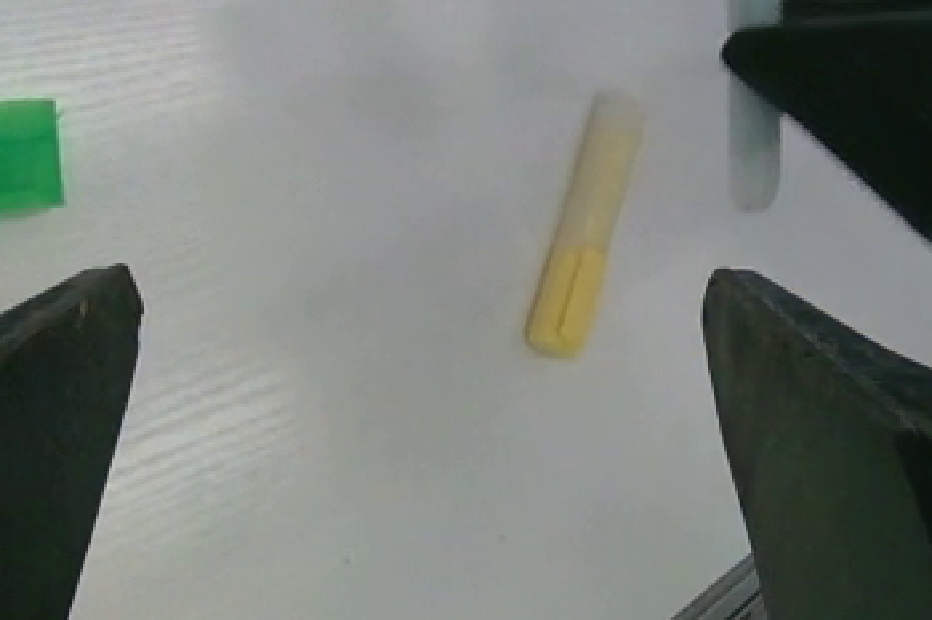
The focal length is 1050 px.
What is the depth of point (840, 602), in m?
0.10
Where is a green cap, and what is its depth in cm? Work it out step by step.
Pixel: (6, 139)
Edge pixels: (3, 103), (15, 211)
Size in the image = √((15 - 3)² + (211 - 103)²) = 109 px
Physical size ≈ 3.0 cm
Depth = focal length × physical size / size in the image = 1050 × 3.0 / 109 = 28.9 cm
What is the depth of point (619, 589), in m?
0.44
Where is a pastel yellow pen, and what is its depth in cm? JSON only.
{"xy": [568, 299], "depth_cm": 41.3}
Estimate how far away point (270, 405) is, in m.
0.34
